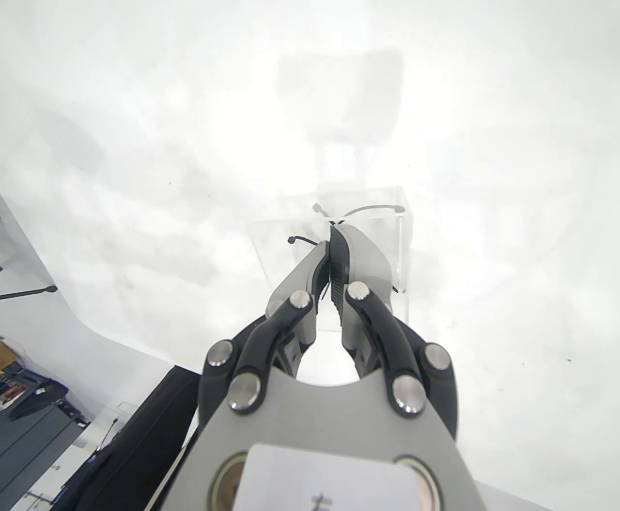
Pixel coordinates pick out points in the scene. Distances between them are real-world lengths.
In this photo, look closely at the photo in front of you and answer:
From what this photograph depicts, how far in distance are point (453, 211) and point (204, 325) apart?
305 millimetres

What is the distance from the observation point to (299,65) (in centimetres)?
11.9

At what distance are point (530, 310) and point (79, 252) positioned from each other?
44.6 centimetres

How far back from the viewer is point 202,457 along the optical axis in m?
0.049

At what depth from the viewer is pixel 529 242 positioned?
0.138 meters

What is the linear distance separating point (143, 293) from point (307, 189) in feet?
0.859

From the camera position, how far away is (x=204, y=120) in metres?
0.146

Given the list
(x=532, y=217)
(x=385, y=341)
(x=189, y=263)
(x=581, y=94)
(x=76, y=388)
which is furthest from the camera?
(x=76, y=388)

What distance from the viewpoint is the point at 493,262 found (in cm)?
15.0

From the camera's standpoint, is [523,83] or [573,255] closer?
[523,83]

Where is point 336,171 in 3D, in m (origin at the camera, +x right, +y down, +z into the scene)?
(0.005, -0.045, 0.144)

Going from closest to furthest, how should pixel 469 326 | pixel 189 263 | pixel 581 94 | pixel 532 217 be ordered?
pixel 581 94 < pixel 532 217 < pixel 469 326 < pixel 189 263

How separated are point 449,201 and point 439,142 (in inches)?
1.43

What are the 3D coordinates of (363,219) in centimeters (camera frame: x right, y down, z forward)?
(2.5, -1.4, 15.6)

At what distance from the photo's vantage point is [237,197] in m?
0.172

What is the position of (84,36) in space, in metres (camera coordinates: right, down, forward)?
(-0.155, -0.128, 0.134)

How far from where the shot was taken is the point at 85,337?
2060 millimetres

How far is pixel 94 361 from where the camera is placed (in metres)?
2.335

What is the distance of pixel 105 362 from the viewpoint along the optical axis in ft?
7.507

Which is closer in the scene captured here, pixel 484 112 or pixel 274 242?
pixel 484 112

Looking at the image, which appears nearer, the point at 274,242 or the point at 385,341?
the point at 385,341

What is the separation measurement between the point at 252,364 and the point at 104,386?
420.9 centimetres

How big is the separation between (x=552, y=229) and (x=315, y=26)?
17.7 cm
